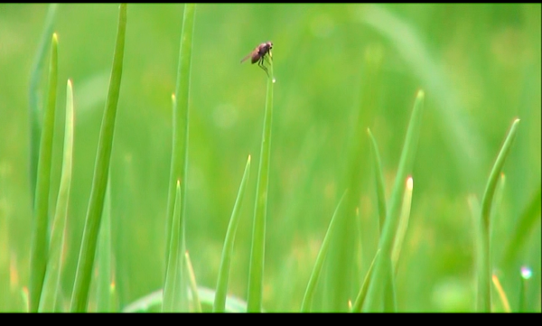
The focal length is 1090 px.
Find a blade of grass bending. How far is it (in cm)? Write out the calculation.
Location: (100, 174)
Edge pixels: (79, 310), (125, 4)
Size in the image = sqrt((125 - 79)**2 + (310 - 4)**2) = 309 px
True size ~ 6.5 cm
Depth = focal length * true size / size in the image = 1090 * 6.5 / 309 = 22.9 cm
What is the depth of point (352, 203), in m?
0.267
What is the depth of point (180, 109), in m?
0.233
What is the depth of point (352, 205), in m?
0.267
